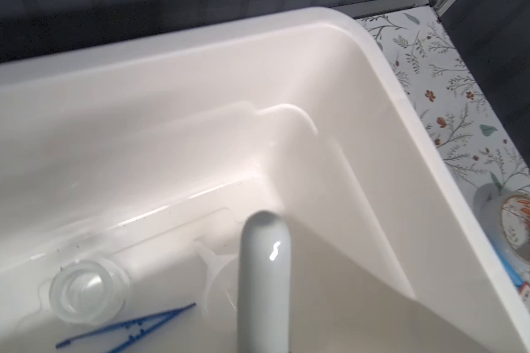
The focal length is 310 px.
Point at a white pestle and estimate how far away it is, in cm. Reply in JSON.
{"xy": [270, 315], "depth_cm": 7.7}
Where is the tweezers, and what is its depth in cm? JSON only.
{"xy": [166, 315], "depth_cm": 26.8}
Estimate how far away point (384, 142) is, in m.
0.188
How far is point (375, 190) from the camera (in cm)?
20.6
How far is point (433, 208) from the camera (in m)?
0.174
